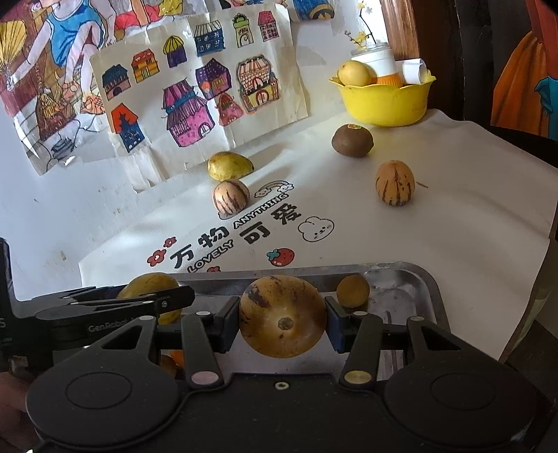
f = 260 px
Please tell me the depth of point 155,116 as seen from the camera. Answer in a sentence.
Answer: The depth is 13.8 in.
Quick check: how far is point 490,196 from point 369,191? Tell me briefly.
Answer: Looks like 6.7 in.
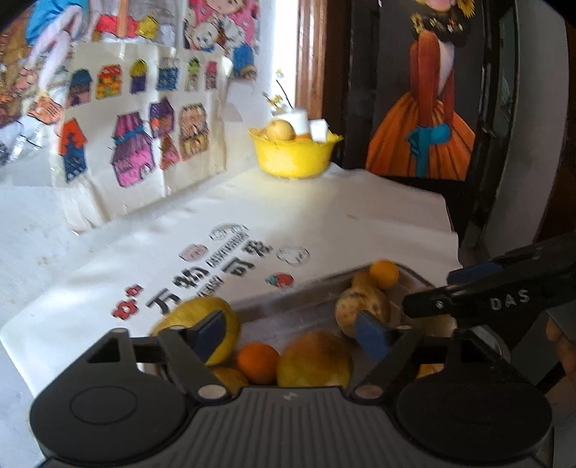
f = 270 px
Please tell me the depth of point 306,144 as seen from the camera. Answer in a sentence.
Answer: The depth is 20.1 in.
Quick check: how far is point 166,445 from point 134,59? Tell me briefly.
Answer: Looks like 16.9 in.
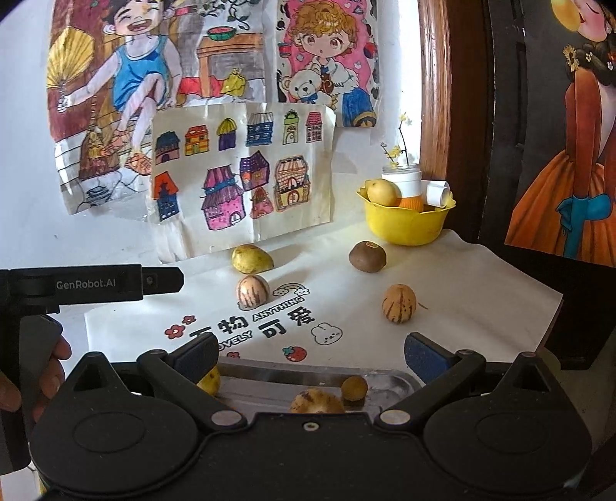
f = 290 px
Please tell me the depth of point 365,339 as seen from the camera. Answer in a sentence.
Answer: The depth is 14.5 in.
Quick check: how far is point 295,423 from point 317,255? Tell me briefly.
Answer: Looks like 20.1 in.
